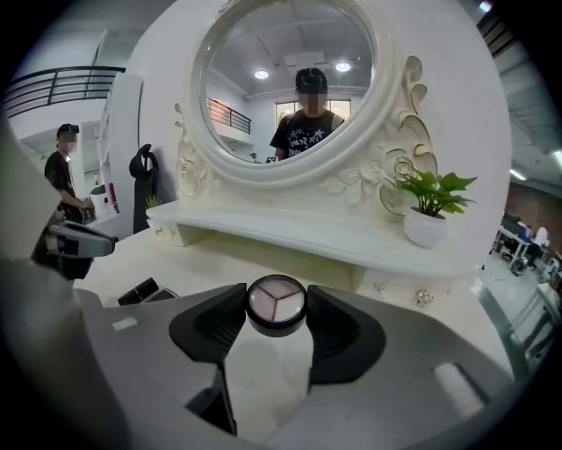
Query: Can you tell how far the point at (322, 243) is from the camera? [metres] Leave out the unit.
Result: 0.155
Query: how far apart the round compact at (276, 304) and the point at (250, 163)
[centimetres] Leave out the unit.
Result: 25.6
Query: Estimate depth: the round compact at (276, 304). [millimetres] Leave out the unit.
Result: 88
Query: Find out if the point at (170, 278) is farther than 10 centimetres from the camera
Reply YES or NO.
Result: YES
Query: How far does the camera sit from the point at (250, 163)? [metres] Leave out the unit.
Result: 0.260
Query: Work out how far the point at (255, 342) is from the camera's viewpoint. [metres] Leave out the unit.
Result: 0.119
